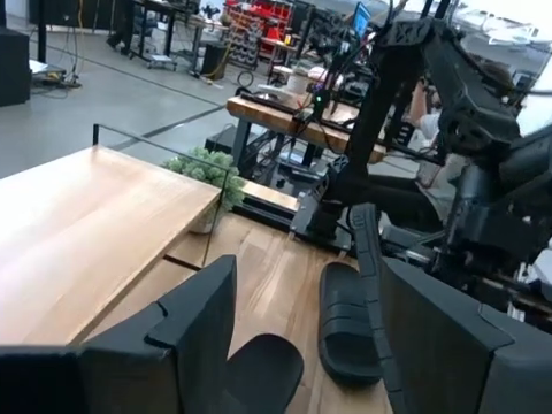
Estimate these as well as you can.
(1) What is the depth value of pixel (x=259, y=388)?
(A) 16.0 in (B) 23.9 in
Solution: (A)
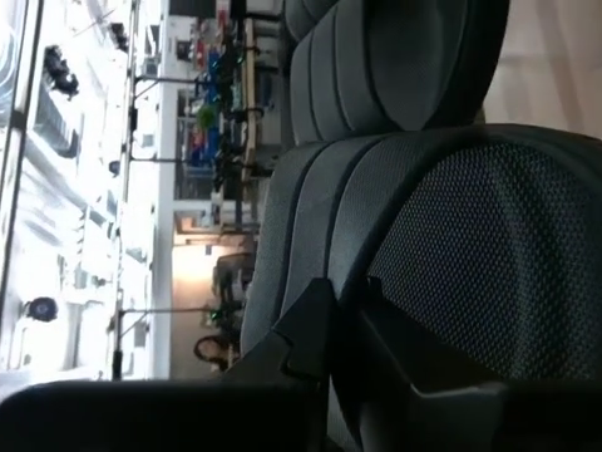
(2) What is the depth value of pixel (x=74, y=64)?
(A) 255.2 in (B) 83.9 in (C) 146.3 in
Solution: (C)
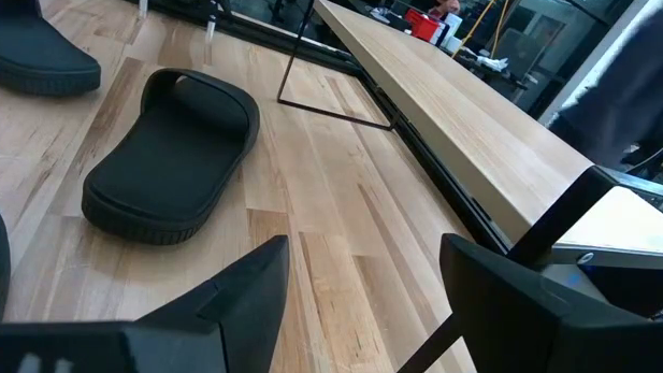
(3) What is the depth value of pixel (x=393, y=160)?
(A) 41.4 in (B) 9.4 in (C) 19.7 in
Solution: (C)
